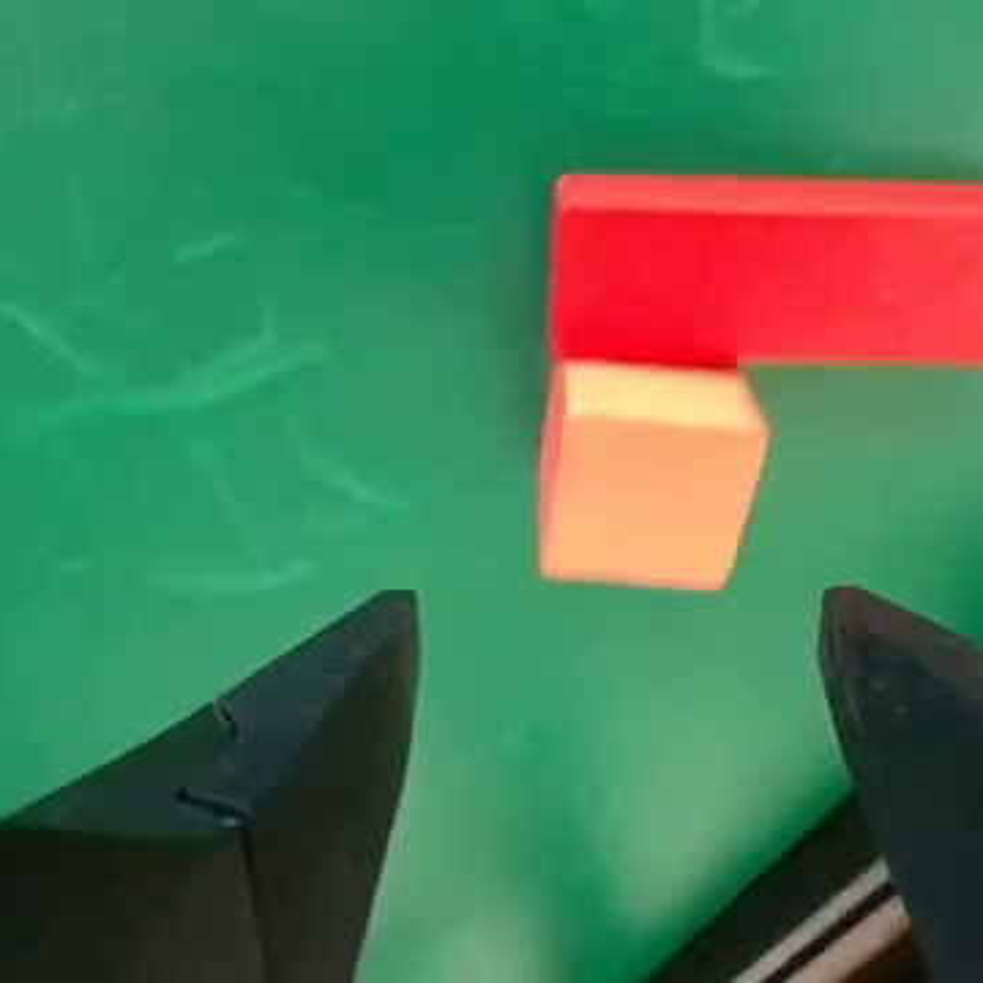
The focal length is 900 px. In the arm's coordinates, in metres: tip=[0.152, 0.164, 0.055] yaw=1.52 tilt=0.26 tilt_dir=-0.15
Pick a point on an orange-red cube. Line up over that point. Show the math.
Orange-red cube: at (643, 476)
Going straight down, the gripper lands at: (638, 553)
Error right in the picture ≈ 0.000 m
Error up in the picture ≈ 0.012 m
Picture right, in the arm's axes = (cos(yaw), sin(yaw)) = (cos(1.52), sin(1.52)) = (0.051, 0.999)
Picture up, in the arm's axes = (-sin(yaw), cos(yaw)) = (-0.999, 0.051)
Move = error right × picture right + error up × picture up = 0.000 × (0.051, 0.999) + 0.012 × (-0.999, 0.051) = (-0.012, 0.001) m
Target = tip + move = (0.152, 0.164) + (-0.012, 0.001) = (0.140, 0.165) m
Length of the move = √((-0.012)² + 0.001²) = 0.012 m
Lined up before moving (within 0.02 m)? 0.012 < 0.02, so yes
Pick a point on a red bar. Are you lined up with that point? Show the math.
Red bar: at (809, 268)
Going straight down, the gripper lands at: (638, 553)
Error right in the picture ≈ 0.022 m
Error up in the picture ≈ 0.032 m
Picture right, in the arm's axes = (cos(yaw), sin(yaw)) = (cos(1.52), sin(1.52)) = (0.051, 0.999)
Picture up, in the arm's axes = (-sin(yaw), cos(yaw)) = (-0.999, 0.051)
Move = error right × picture right + error up × picture up = 0.022 × (0.051, 0.999) + 0.032 × (-0.999, 0.051) = (-0.031, 0.024) m
Target = tip + move = (0.152, 0.164) + (-0.031, 0.024) = (0.121, 0.188) m
Length of the move = √((-0.031)² + 0.024²) = 0.039 m
Lined up (within 0.02 m)? 0.039 ≥ 0.02, so no
